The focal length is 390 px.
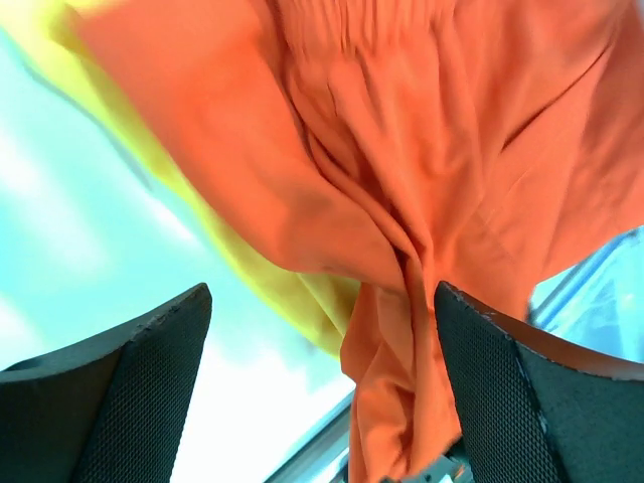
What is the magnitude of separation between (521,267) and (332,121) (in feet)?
0.382

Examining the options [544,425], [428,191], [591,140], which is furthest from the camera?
[591,140]

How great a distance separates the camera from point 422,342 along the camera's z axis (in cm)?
16.3

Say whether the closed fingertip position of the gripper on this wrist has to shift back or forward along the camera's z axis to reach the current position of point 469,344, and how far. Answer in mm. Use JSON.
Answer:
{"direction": "back", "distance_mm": 36}

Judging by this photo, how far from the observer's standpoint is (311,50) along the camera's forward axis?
147 millimetres

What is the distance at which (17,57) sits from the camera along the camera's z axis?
0.138m

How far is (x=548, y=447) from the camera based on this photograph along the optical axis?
0.074 metres

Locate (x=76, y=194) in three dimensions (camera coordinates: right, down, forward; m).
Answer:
(-0.098, -0.020, 0.153)

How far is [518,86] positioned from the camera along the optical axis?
0.598 ft

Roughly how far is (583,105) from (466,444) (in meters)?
0.187

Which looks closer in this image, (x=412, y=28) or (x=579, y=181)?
(x=412, y=28)

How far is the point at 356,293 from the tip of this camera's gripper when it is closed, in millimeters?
51

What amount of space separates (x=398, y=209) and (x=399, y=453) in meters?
0.110

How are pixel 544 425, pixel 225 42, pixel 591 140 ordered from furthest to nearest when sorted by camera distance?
1. pixel 591 140
2. pixel 225 42
3. pixel 544 425

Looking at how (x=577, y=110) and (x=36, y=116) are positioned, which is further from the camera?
(x=577, y=110)

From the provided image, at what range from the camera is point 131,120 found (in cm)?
15.0

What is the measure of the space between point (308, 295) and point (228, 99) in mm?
100

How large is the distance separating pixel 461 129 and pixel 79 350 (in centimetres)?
15.9

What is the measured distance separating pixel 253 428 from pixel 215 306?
7.2 cm

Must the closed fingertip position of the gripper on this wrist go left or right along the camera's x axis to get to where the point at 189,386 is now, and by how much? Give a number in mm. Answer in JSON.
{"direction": "left", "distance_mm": 42}

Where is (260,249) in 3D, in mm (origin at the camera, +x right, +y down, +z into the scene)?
(-26, 2, 157)

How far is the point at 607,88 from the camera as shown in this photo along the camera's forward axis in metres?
0.222

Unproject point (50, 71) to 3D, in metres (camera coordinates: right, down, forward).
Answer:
(-0.097, -0.061, 0.138)

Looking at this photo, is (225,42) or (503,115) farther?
(503,115)

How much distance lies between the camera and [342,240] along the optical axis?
0.155 meters

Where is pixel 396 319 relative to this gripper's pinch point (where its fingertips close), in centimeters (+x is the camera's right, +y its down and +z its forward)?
(3.2, 1.4, 1.6)

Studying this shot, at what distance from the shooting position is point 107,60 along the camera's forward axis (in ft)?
0.436
